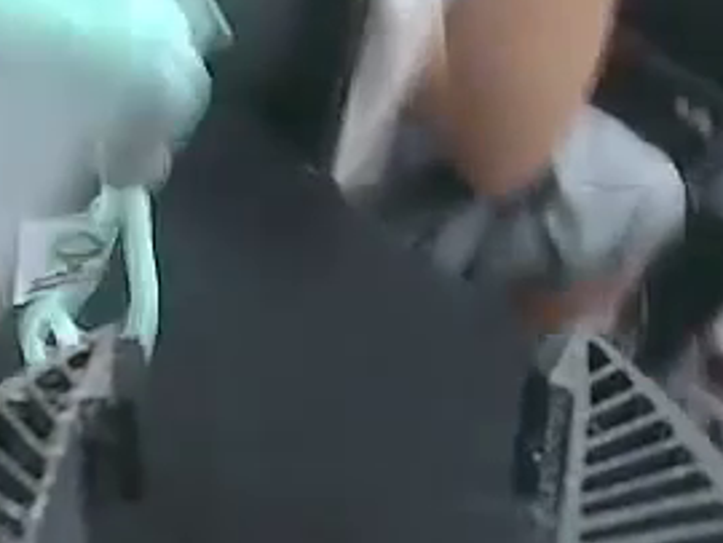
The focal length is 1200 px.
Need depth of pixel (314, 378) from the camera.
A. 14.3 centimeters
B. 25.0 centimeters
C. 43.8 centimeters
C.

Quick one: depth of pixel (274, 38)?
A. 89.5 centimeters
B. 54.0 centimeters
B.

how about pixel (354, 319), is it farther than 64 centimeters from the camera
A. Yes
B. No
B.

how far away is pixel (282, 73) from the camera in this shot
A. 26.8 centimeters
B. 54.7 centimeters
B.

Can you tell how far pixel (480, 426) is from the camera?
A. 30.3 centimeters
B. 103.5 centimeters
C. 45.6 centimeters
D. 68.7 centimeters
C.

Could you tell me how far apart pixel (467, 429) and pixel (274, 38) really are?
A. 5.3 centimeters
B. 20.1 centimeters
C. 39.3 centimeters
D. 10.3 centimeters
B.

